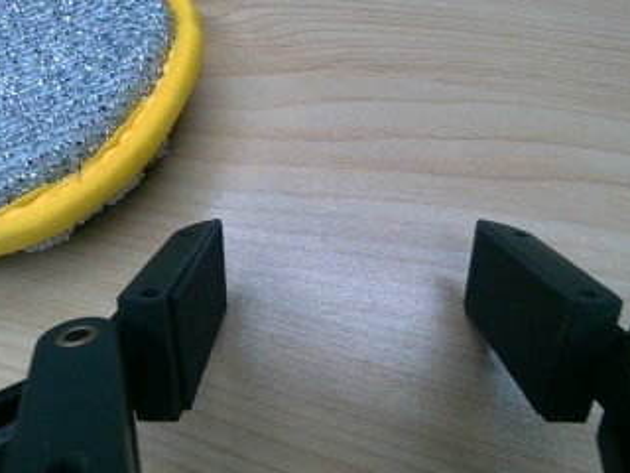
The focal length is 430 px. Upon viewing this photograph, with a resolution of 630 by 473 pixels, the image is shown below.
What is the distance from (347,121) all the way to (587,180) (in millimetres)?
75

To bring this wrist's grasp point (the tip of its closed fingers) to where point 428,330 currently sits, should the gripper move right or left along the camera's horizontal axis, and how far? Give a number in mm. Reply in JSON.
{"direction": "right", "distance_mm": 20}

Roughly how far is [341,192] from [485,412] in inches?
2.66

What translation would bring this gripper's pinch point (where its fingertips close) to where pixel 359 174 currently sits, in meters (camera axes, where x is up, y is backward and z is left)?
(0.025, -0.016, -0.005)

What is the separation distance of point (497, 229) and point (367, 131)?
2.46 inches

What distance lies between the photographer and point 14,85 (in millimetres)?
105

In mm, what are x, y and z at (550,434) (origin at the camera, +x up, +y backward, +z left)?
(-44, -95, -52)

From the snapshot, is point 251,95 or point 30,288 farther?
point 251,95

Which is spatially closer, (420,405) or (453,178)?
(420,405)

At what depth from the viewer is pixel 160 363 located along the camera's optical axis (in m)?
0.065

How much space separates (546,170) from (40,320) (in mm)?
147

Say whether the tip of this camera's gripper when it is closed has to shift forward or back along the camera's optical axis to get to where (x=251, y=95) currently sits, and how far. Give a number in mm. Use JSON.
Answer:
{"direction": "forward", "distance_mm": 30}

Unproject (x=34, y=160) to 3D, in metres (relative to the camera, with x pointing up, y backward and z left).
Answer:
(0.017, -0.094, 0.062)

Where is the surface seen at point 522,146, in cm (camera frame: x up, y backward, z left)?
(2.8, -13.3, -6.5)

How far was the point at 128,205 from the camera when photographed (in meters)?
0.123

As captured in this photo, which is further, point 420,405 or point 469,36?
point 469,36

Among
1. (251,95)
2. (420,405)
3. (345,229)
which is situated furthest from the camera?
(251,95)

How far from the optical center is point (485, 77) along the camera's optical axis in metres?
0.148

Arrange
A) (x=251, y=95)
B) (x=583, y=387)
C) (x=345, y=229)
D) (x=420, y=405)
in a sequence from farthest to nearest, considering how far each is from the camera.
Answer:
(x=251, y=95) → (x=345, y=229) → (x=420, y=405) → (x=583, y=387)

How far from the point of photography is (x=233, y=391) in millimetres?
99

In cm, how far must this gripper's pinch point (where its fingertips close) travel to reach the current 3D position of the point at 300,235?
1.5

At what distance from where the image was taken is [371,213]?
0.399 ft

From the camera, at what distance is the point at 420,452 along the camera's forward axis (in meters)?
0.093

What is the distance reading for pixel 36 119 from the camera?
0.098 meters

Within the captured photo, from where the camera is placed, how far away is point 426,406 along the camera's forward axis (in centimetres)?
9.8

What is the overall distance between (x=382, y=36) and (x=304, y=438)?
5.39 inches

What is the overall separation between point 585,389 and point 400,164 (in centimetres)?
7.9
